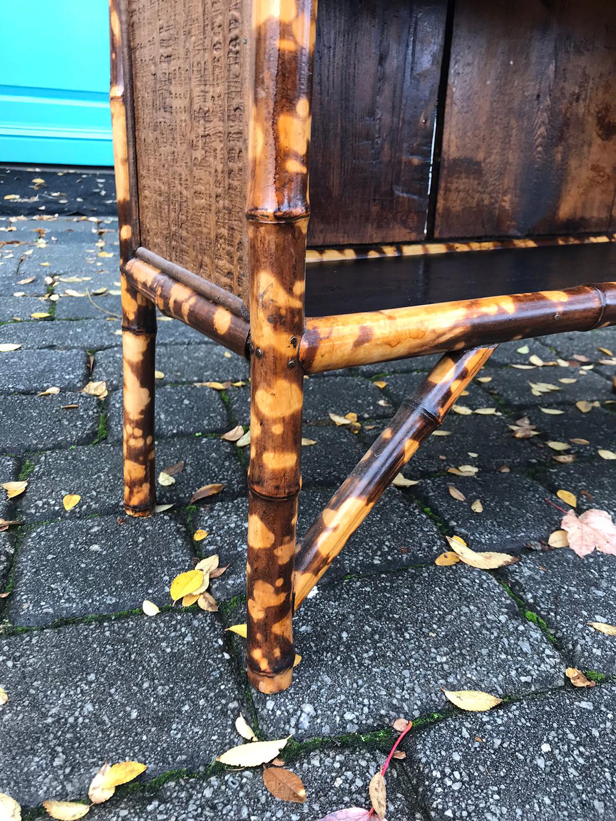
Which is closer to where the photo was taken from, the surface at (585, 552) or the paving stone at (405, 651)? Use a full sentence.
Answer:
Of the surface at (585, 552) and the paving stone at (405, 651), the lower depth value goes to the paving stone at (405, 651).
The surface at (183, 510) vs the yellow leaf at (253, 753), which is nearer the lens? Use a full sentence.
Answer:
Comparing the surface at (183, 510) and the yellow leaf at (253, 753), the smaller distance from the camera belongs to the yellow leaf at (253, 753).
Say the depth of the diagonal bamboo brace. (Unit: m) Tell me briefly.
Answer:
The diagonal bamboo brace sits 0.656 m from the camera.
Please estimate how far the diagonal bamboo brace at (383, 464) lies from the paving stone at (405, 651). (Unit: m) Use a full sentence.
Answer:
The direct distance between the diagonal bamboo brace at (383, 464) and the paving stone at (405, 651) works out to 0.142 m.
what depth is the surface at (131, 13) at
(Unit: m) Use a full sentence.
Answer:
The camera is separated from the surface at (131, 13) by 0.705 m.
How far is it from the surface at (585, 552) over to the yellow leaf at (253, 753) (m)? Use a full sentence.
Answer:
In the real scene, the surface at (585, 552) and the yellow leaf at (253, 753) are separated by 0.352 m, point to point.
